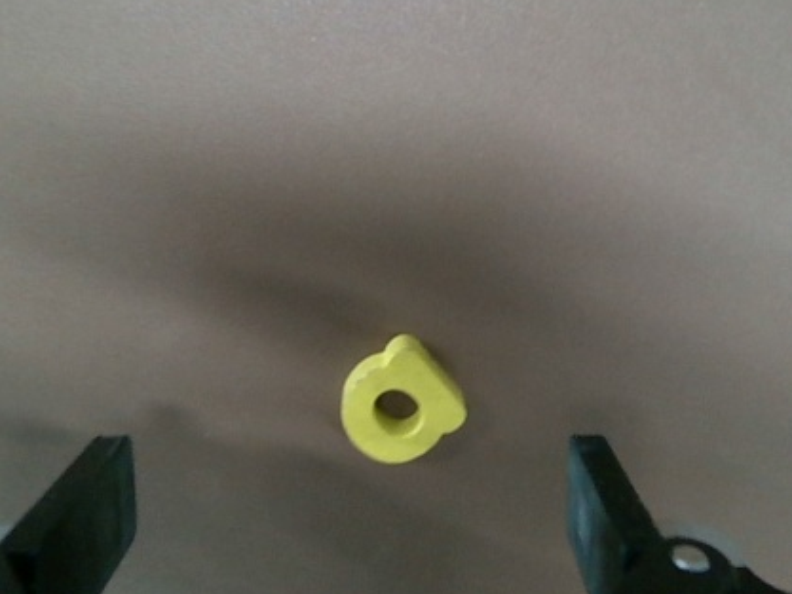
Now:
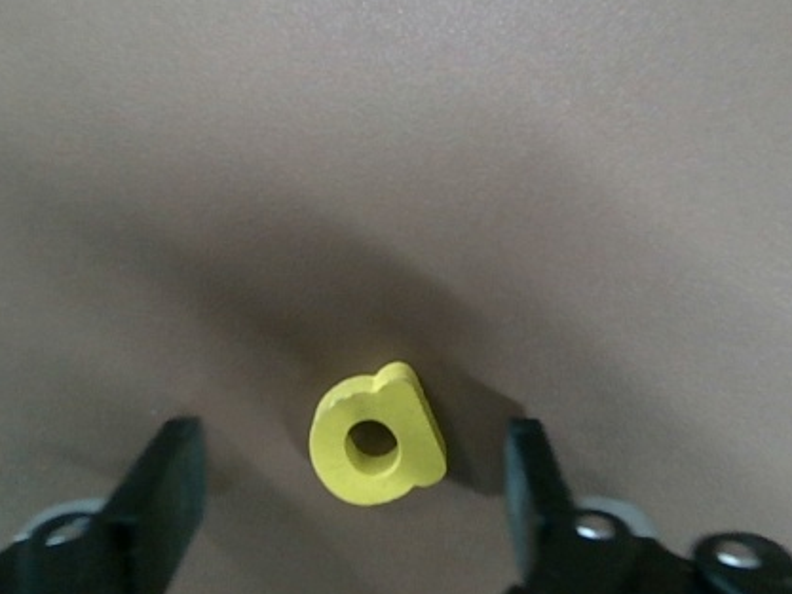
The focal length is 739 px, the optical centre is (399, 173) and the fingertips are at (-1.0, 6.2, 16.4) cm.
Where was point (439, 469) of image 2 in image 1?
[460, 415]
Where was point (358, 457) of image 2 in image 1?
[389, 423]
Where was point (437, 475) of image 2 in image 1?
[459, 420]
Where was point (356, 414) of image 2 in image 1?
[376, 388]
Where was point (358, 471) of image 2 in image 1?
[391, 435]
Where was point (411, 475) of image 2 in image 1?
[437, 426]
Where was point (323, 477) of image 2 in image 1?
[363, 447]
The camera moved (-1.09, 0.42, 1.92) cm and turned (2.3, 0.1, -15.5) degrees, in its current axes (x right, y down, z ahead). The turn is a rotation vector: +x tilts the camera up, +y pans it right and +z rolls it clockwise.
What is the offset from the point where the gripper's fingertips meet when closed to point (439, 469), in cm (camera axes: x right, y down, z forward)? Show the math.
Match in image 1: (460, 415)
Lens distortion: small
With the camera's turn undone = (460, 415) rotated by (-2.3, -0.1, 15.5) degrees = (388, 455)
Parallax in x = 388 - 439 = -51 px
Pixels from centre = 388 - 399 = -11 px
Depth = (focal length · move right - pixels from centre · move ahead) / parallax = (739 · (-1.09) - (-11) · 1.92) / (-51) = (-805.51 - (-21.12)) / (-51) = -784.39 / (-51) = 15.4 cm
Right of the camera = (x - centre x) · depth / focal length = (439 - 399) · 15.4 / 739 = 0.8 cm
Down from the camera = (y - centre y) · depth / focal length = (469 - 173) · 15.4 / 739 = 6.2 cm
From the fingertips = (right, down, depth) - fingertips = (0.8, 6.2, 15.4) - (-1.0, 6.2, 16.4) = (1.8, 0.0, -1.0) cm
Is that point where the fingertips would close? yes
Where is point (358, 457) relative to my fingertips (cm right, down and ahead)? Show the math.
Match in image 1: (389, 423)
Lens distortion: small
With the camera's turn undone = (389, 423) rotated by (-2.3, -0.1, 15.5) degrees = (316, 444)
Parallax in x = 316 - 358 = -42 px
Pixels from centre = 316 - 399 = -83 px
Depth = (focal length · move right - pixels from centre · move ahead) / parallax = (739 · (-1.09) - (-83) · 1.92) / (-42) = (-805.51 - (-159.36)) / (-42) = -646.15 / (-42) = 15.4 cm
Right of the camera = (x - centre x) · depth / focal length = (358 - 399) · 15.4 / 739 = -0.9 cm
Down from the camera = (y - centre y) · depth / focal length = (457 - 173) · 15.4 / 739 = 5.9 cm
From the fingertips = (right, down, depth) - fingertips = (-0.9, 5.9, 15.4) - (-1.0, 6.2, 16.4) = (0.1, -0.3, -1.0) cm
Is that point where the fingertips would close? yes
